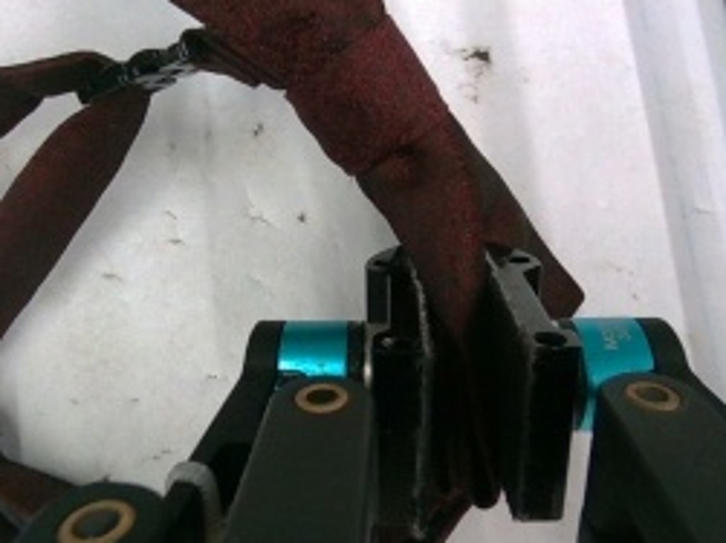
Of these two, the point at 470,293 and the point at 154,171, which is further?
the point at 154,171

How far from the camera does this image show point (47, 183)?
122 millimetres

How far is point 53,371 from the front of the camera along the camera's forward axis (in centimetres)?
12.1

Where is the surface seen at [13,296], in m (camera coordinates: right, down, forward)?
(-0.066, 0.005, 0.120)

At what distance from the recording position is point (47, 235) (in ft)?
0.401

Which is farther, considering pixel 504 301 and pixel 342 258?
pixel 342 258

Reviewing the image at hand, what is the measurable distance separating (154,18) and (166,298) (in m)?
0.059

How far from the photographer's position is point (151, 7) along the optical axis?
0.133 metres

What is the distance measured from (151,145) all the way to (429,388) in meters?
0.082

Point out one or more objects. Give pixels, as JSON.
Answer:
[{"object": "bow tie", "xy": [339, 64]}]

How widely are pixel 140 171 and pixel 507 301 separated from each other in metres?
0.082

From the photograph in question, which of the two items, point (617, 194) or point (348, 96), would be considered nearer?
point (348, 96)

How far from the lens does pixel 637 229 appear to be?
133 mm

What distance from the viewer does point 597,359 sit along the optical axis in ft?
0.246

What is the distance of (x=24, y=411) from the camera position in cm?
12.0

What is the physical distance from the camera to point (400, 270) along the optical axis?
0.310ft

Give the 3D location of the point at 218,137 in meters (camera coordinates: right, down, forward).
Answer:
(-0.029, -0.028, 0.130)
